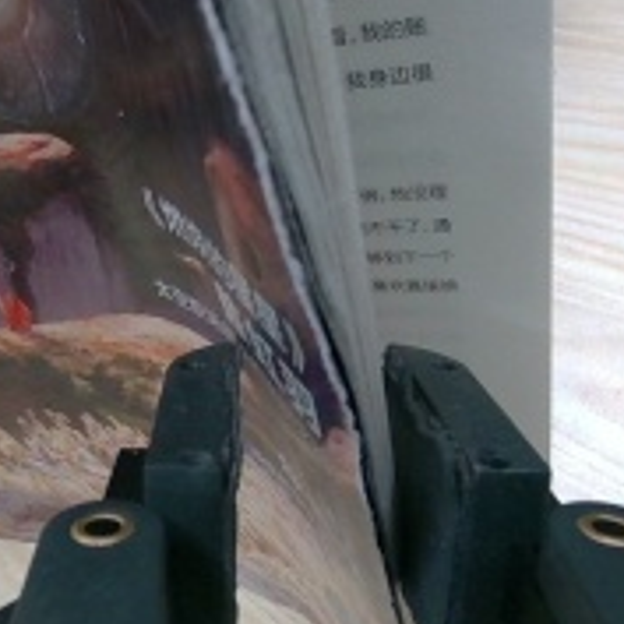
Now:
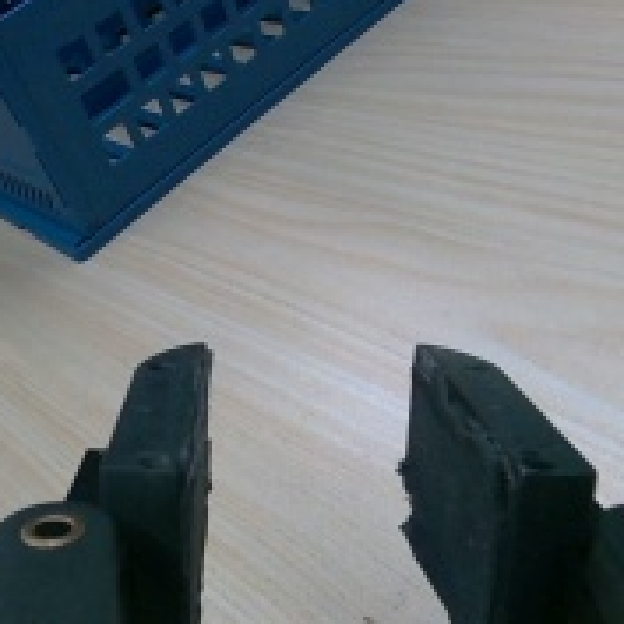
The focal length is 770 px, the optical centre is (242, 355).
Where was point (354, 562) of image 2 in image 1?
hidden
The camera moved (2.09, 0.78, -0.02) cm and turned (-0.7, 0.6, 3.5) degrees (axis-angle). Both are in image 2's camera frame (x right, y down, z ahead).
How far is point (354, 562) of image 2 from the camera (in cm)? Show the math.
Match in image 1: hidden, so can't triangulate
Depth ≈ 17.8 cm
